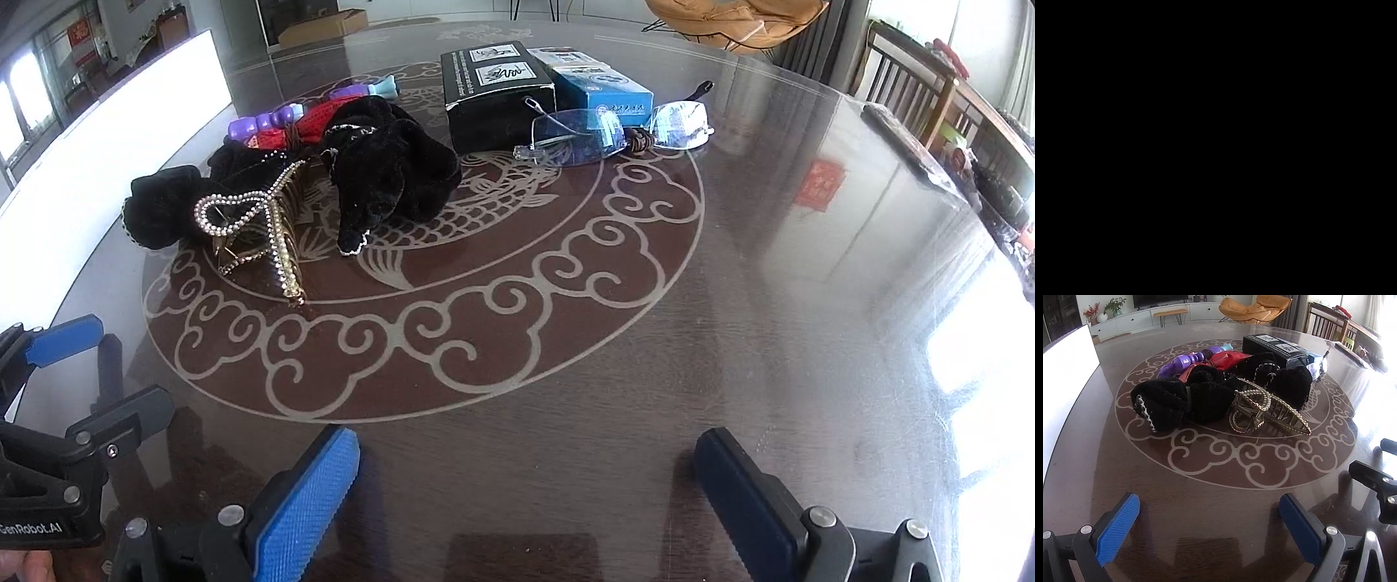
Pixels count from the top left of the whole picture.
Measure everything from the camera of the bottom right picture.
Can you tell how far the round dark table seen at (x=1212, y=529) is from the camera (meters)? 0.097 m
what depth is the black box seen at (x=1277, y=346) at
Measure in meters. 0.224 m
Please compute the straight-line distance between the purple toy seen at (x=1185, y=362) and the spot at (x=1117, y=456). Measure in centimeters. 12.1 cm
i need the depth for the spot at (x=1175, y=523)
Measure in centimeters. 9.8 cm
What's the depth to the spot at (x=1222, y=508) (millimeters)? 107 mm
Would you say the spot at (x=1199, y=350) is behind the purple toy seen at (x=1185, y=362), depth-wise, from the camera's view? yes
